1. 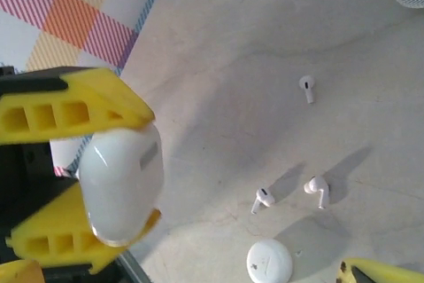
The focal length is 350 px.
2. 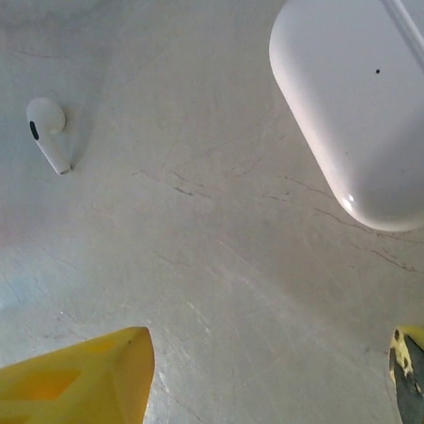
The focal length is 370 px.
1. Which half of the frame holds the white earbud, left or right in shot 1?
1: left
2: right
2
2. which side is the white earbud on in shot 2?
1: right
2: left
2
